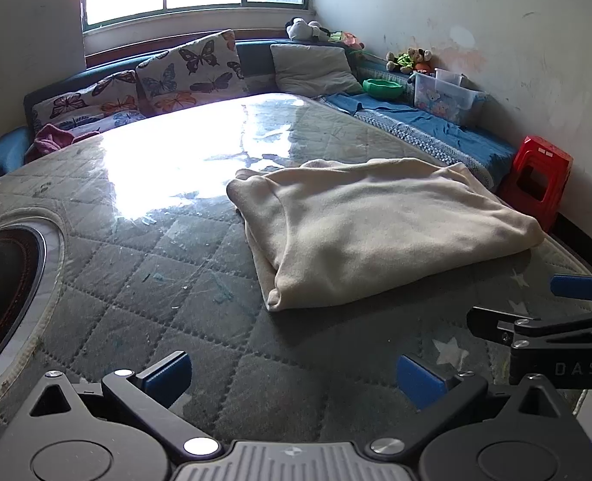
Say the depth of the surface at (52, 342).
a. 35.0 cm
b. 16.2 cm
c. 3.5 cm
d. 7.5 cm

b

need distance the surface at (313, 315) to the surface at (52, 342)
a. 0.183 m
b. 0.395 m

a

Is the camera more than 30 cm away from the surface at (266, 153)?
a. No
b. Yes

b

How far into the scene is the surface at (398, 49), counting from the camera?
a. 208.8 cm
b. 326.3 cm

a

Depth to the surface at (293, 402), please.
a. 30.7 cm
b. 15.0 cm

b

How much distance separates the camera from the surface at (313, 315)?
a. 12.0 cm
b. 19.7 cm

b

